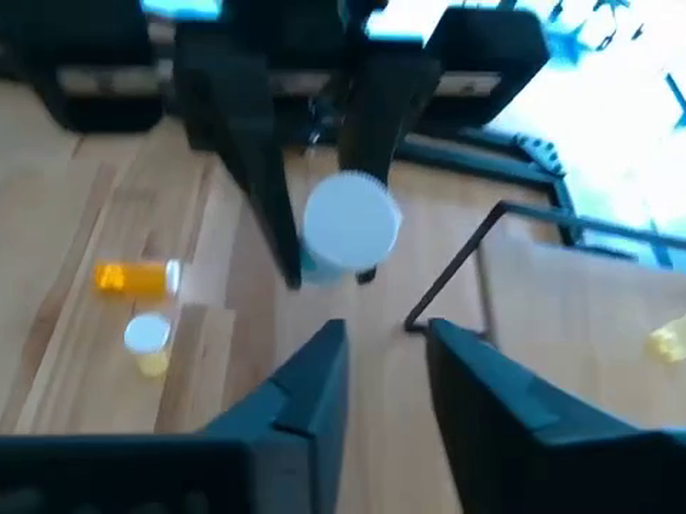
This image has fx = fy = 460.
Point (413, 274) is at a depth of 0.47 meters.
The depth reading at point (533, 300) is 0.30 meters.
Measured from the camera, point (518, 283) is 0.30 meters away.
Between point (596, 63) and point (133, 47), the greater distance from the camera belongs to point (596, 63).
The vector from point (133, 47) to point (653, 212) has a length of 2.41 meters.
